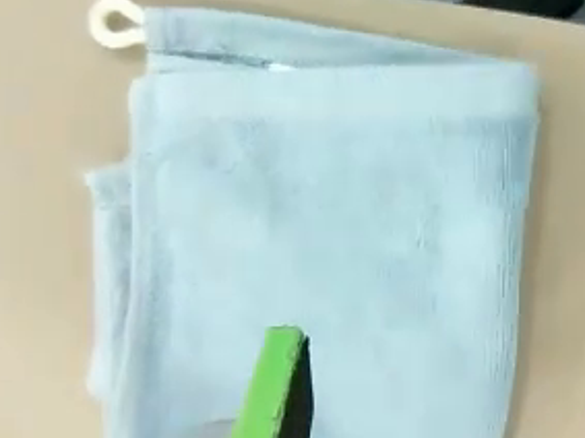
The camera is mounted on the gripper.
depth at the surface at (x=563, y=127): 273 mm
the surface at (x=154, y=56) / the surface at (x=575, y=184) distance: 180 mm
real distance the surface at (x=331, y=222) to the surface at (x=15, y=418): 202 mm
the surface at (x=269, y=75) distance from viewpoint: 289 mm
